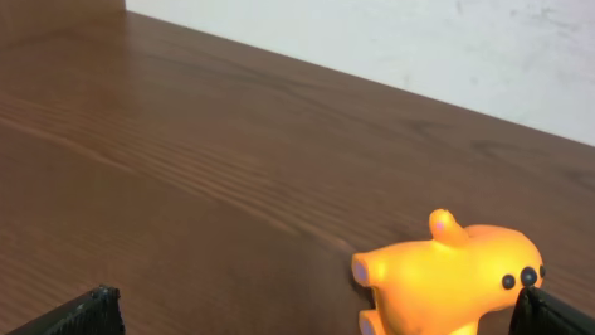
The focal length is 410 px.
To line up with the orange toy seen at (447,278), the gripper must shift right.
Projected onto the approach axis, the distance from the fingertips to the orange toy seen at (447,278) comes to 12 centimetres.
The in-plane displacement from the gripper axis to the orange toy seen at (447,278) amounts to 8 centimetres right and 10 centimetres down.
